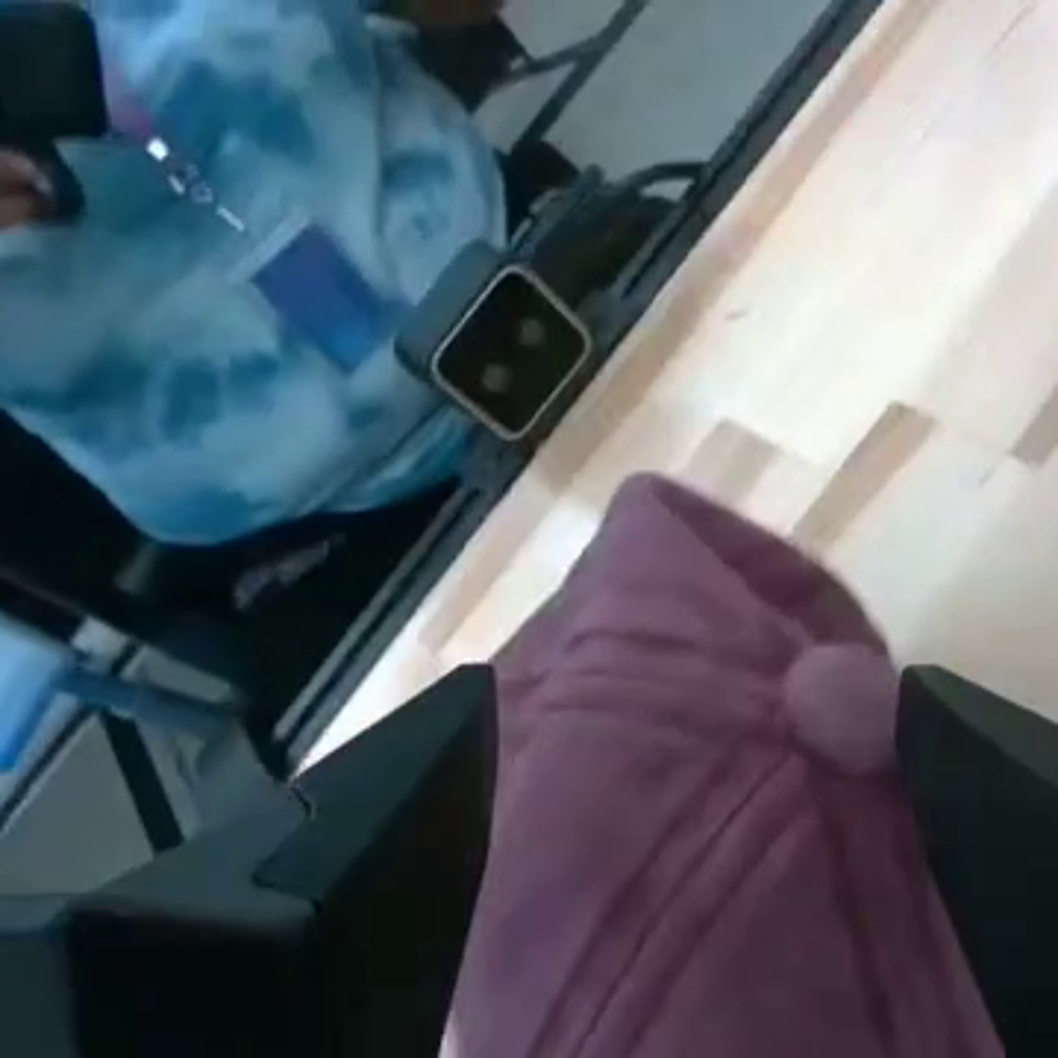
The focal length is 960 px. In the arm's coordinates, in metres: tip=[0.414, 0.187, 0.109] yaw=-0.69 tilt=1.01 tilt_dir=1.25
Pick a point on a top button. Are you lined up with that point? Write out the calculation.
Top button: at (833, 700)
Spot straight below the gripper: (718, 709)
Error right in the picture ≈ 0.013 m
Error up in the picture ≈ 0.000 m
Picture right, in the arm's axes = (cos(yaw), sin(yaw)) = (cos(-0.69), sin(-0.69)) = (0.771, -0.637)
Picture up, in the arm's axes = (-sin(yaw), cos(yaw)) = (0.637, 0.771)
Move = error right × picture right + error up × picture up = 0.013 × (0.771, -0.637) + 0.000 × (0.637, 0.771) = (0.010, -0.008) m
New position = tip + move = (0.414, 0.187) + (0.010, -0.008) = (0.424, 0.179) m
Length of the move = √(0.010² + (-0.008)²) = 0.013 m
Lined up (within 0.02 m)? 0.013 < 0.02, so yes
